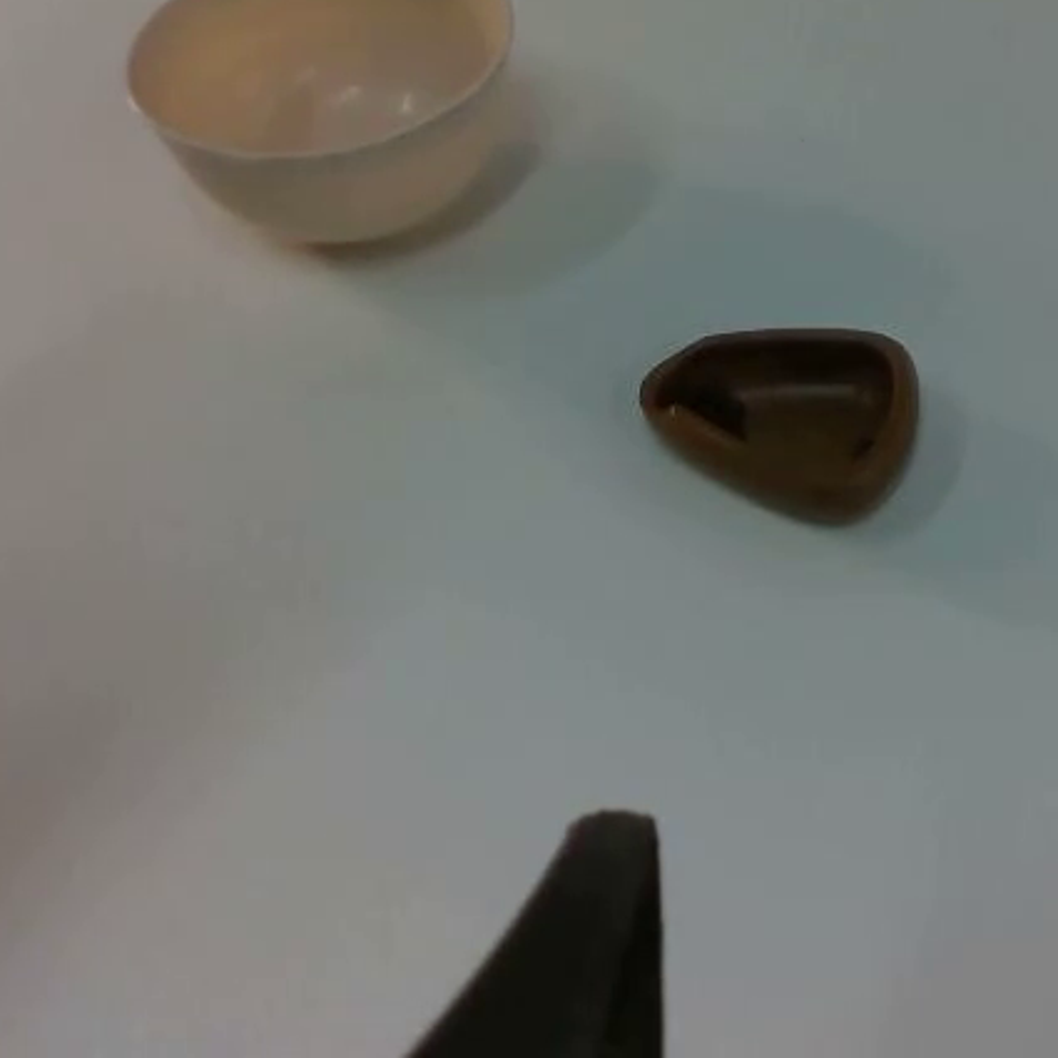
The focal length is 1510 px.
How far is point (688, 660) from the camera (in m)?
0.465
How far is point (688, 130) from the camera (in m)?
0.642
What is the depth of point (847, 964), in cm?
40.0
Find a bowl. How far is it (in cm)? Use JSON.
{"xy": [317, 75], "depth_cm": 64.1}
